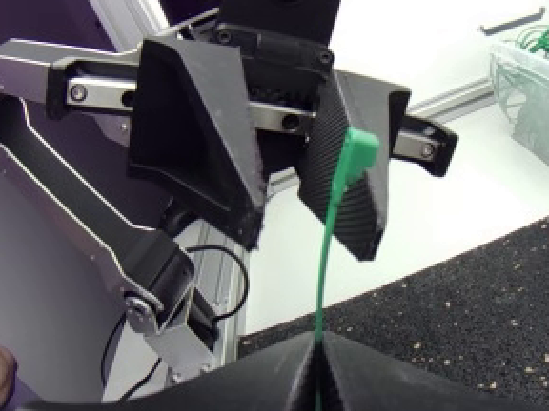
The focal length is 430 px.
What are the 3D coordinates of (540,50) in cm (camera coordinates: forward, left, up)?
(44.8, -32.9, 20.3)

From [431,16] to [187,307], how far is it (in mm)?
602

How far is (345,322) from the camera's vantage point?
43.0 cm

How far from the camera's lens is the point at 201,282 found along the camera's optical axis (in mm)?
574

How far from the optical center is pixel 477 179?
539 millimetres

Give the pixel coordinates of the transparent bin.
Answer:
(530,97)

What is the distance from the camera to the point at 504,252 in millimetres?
398

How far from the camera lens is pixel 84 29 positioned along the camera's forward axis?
2.501 meters

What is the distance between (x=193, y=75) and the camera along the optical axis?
0.118 m

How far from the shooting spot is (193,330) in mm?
429

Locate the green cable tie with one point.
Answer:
(353, 160)

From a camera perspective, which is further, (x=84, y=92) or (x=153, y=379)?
(x=153, y=379)

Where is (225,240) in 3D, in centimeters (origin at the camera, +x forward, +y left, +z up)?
(65.6, 7.4, -5.3)

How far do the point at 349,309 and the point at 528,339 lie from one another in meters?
0.192

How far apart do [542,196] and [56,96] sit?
1.653 feet

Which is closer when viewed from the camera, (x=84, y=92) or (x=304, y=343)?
(x=304, y=343)

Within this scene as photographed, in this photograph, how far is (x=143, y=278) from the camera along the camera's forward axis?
39.8 centimetres

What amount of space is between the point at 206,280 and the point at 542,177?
46.3cm

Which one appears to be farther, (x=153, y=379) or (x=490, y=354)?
(x=153, y=379)
